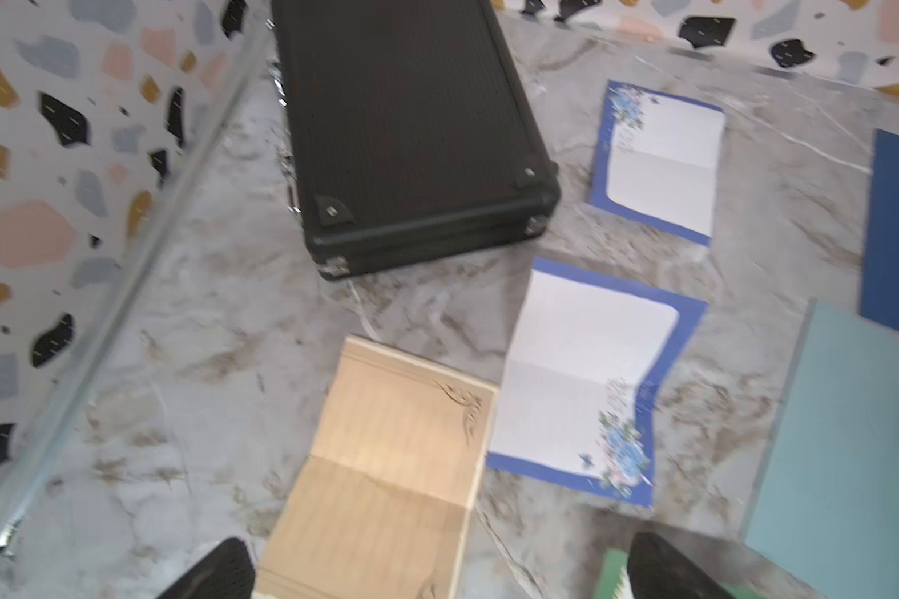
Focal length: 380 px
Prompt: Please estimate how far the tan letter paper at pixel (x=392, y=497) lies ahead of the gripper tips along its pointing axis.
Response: Looks like 0.14 m.

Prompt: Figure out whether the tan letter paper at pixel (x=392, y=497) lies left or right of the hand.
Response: Left, as far as I can tell.

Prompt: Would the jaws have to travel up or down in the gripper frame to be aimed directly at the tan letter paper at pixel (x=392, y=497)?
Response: Move down.

